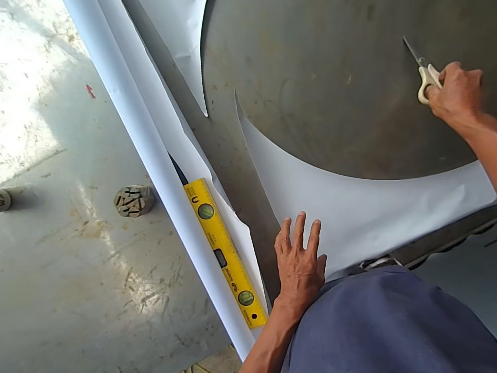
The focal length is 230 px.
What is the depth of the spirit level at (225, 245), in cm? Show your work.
Edges: (193, 182), (259, 326)
True size ≈ 38.5 cm
Apparent size = √((259 - 193)² + (326 - 182)²) = 158 px
Depth = focal length · true size / apparent size = 230 · 38.5 / 158 = 56.0 cm
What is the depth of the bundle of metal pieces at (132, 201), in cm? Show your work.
Edges: (113, 201), (155, 201)
True size ≈ 9.9 cm
Apparent size = 155 - 113 = 42 px
Depth = focal length · true size / apparent size = 230 · 9.9 / 42 = 54.2 cm
